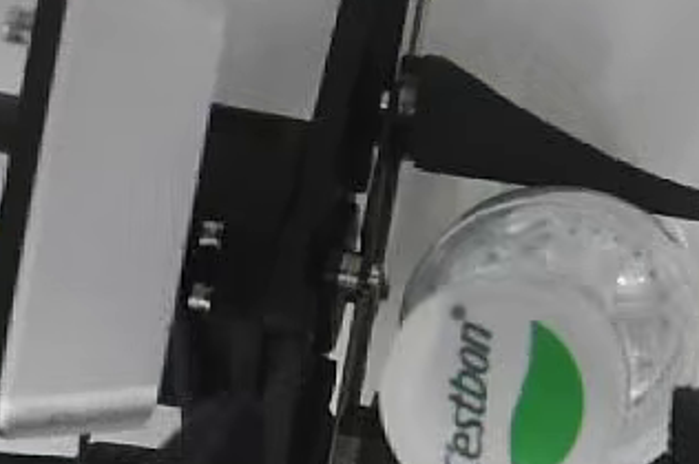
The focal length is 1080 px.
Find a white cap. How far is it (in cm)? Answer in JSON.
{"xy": [507, 374], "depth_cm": 13.1}
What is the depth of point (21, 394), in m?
0.147
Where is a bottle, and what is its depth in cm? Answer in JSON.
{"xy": [547, 341], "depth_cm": 13.0}
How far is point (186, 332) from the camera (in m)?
0.199
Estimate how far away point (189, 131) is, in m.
0.152
